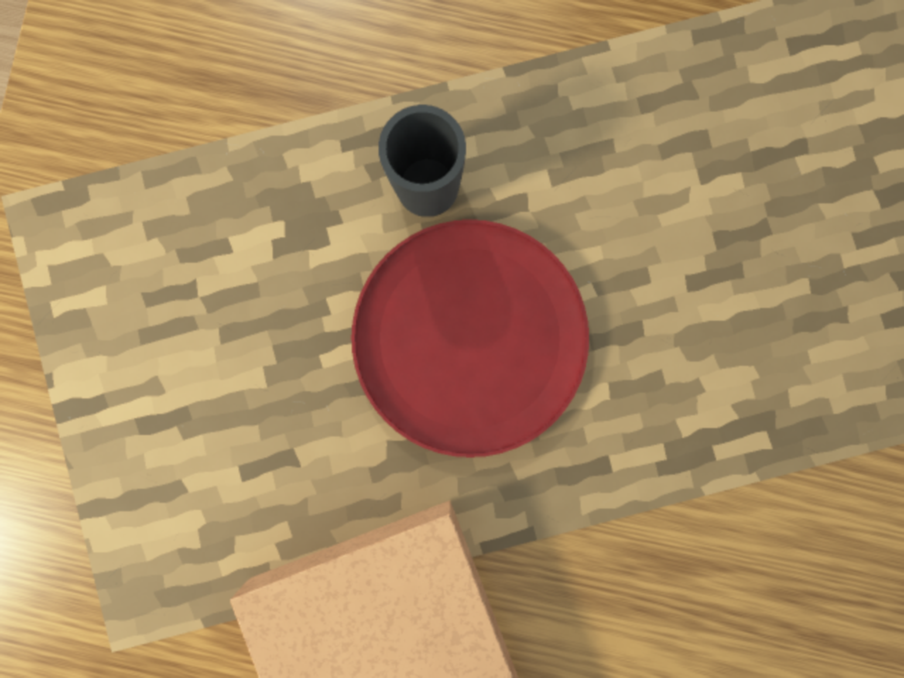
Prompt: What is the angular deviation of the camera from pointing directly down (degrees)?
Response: 2 degrees

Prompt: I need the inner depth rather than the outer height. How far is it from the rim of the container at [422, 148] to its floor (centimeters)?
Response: 7 cm

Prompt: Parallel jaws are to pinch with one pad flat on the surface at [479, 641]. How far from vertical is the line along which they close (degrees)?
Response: 0 degrees

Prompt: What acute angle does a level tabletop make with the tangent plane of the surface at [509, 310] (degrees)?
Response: 0 degrees

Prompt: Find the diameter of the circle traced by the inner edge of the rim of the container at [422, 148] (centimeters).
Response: 4 cm

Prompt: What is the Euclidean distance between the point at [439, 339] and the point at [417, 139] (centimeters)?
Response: 12 cm

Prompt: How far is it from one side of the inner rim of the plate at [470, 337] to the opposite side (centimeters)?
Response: 15 cm

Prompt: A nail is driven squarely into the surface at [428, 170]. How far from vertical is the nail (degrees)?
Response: 0 degrees

